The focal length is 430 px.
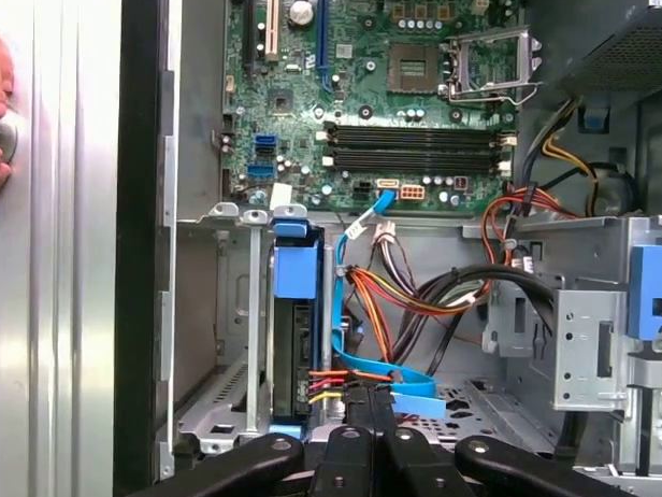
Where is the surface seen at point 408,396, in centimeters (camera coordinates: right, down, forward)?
(3.3, 6.3, 17.9)

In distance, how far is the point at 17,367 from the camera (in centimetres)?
38.4

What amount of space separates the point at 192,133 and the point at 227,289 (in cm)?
14.3

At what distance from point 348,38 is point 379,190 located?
0.432 ft

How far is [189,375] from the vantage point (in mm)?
289

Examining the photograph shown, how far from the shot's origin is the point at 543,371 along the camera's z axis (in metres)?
0.29

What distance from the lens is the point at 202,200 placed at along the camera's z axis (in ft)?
1.01

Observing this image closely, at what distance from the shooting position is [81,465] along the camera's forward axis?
384mm

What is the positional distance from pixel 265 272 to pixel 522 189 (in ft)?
0.70

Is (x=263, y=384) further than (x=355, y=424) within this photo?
Yes

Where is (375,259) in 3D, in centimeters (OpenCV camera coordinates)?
(3.8, 1.0, 36.5)

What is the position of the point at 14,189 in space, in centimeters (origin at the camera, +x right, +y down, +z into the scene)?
(-28.6, -5.3, 38.2)

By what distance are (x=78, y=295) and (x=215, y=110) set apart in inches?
8.19

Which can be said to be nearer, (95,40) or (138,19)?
(138,19)

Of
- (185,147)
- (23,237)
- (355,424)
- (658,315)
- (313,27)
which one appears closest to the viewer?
(355,424)

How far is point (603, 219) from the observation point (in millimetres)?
222

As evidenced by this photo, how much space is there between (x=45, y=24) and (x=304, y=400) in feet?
1.32

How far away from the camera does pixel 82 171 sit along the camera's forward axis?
0.38 meters

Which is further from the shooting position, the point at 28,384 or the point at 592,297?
the point at 28,384

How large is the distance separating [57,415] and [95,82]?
303mm

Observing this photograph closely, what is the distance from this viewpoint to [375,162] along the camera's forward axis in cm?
35.1

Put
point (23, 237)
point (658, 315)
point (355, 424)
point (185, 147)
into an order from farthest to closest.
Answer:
point (23, 237)
point (185, 147)
point (658, 315)
point (355, 424)

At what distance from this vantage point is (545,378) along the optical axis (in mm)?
290
